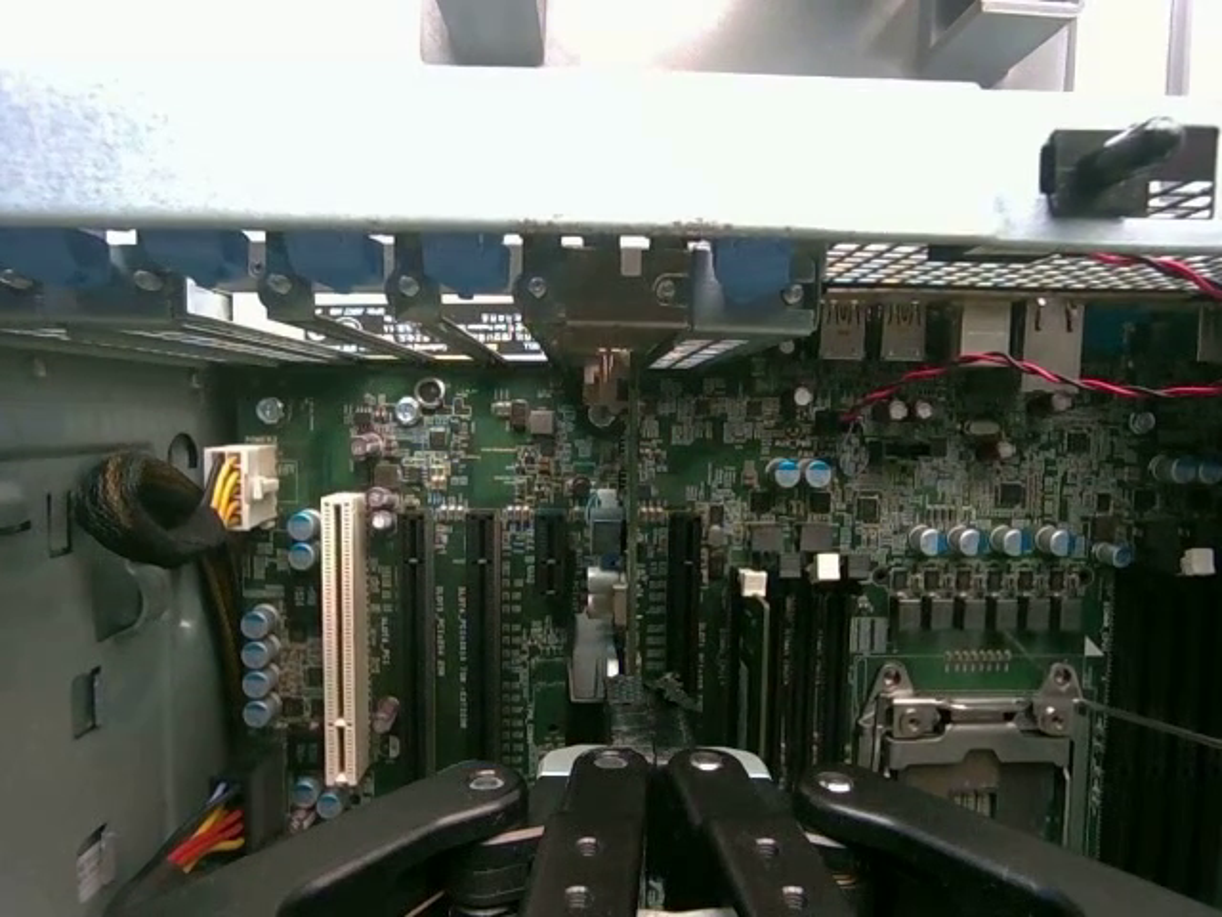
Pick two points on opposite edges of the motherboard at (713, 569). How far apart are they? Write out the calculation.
Physical size ≈ 27.3 cm
Endpoints: (246, 556), (1114, 581)
Size in pixels = √((1114 − 246)² + (581 − 556)²) = 868 px
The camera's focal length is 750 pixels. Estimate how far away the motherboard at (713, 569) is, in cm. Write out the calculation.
Distance from the camera = focal length × physical size / size in pixels = 750 × 27.3 / 868 = 23.6 cm
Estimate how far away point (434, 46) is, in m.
0.233
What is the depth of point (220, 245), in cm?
10.6
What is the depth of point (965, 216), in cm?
8.0
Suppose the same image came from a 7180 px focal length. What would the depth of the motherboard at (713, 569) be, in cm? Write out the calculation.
Distance from the camera = focal length × physical size / size in pixels = 7180 × 27.3 / 868 = 225.8 cm
